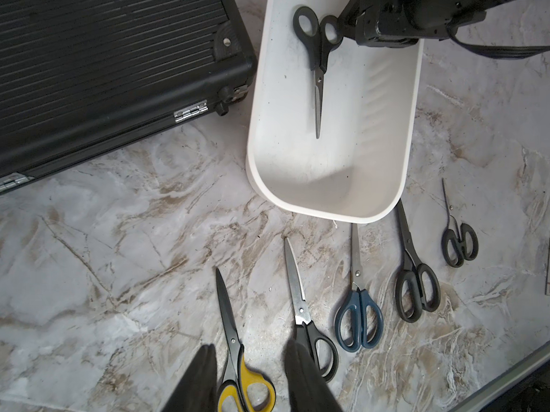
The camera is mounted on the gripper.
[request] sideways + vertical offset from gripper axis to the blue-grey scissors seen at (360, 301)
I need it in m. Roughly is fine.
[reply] right: 0.13 meters, down: 0.13 meters
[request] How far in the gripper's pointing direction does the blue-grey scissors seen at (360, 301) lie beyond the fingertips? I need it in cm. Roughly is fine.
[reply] about 15 centimeters
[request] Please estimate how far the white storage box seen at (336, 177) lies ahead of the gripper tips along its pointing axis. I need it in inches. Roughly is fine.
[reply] about 8 inches
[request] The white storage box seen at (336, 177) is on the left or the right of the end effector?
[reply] right
